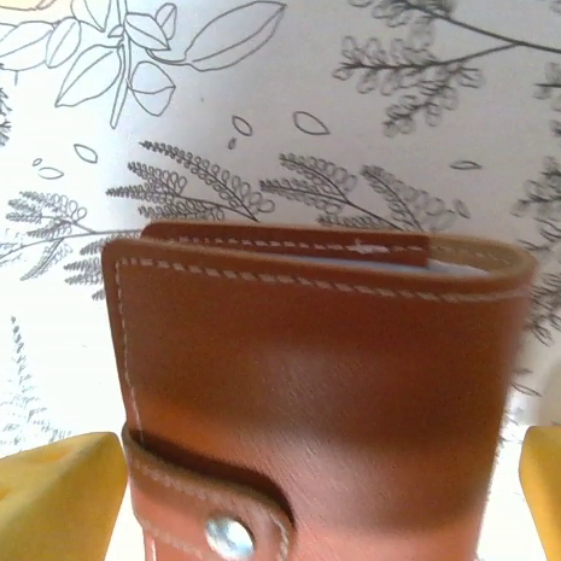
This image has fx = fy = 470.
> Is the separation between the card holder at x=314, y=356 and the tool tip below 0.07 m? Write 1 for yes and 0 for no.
1
